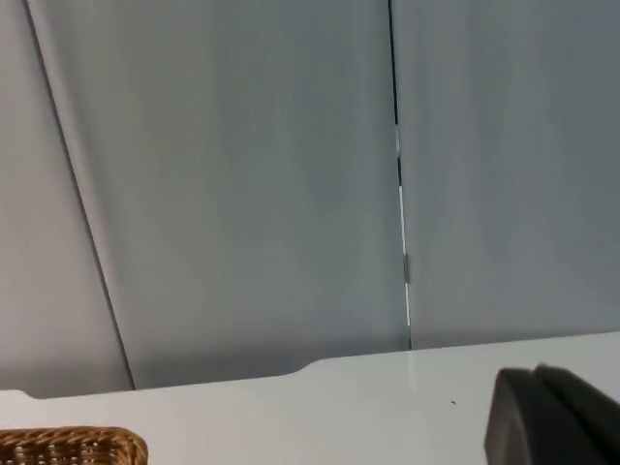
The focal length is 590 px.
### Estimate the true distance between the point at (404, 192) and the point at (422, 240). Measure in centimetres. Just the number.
7.2

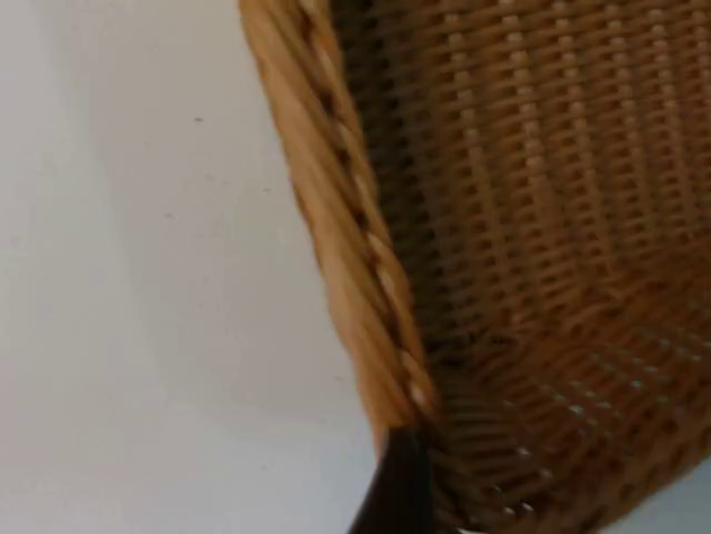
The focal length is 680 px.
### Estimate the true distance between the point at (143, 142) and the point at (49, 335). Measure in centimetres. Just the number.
5.4

